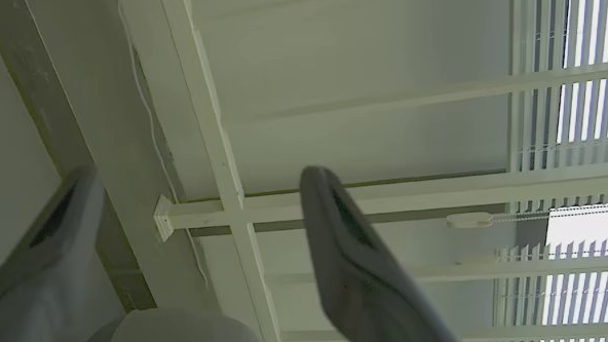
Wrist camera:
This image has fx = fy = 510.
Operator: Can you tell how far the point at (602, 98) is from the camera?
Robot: 93.0 cm
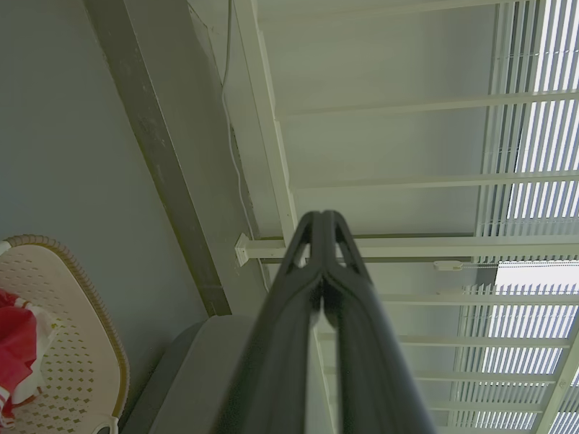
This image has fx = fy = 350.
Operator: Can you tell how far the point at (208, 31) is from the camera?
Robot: 85.2 cm
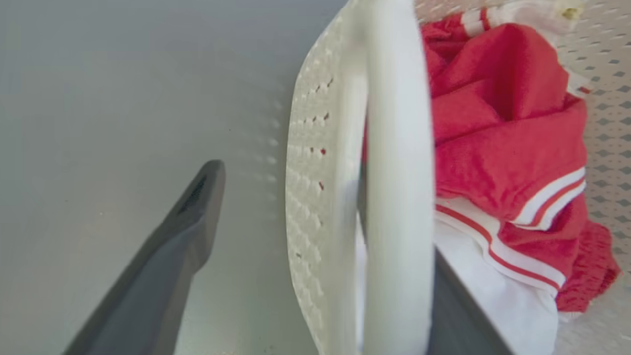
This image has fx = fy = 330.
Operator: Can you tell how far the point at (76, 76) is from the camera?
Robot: 17.1 cm
